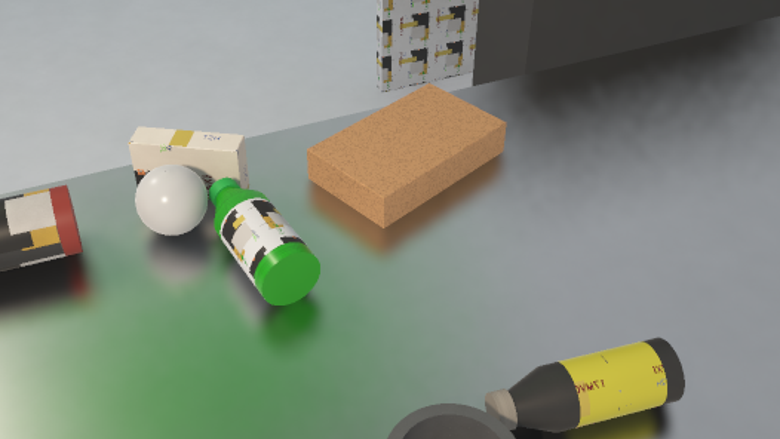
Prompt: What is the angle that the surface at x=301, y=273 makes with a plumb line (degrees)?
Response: About 0 deg.

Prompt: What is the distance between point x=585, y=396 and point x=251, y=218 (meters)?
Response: About 0.320 m.

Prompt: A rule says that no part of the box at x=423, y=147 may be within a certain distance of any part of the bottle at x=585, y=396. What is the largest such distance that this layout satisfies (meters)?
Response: About 0.229 m.

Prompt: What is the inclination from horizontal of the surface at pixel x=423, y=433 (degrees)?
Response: About 90 deg.

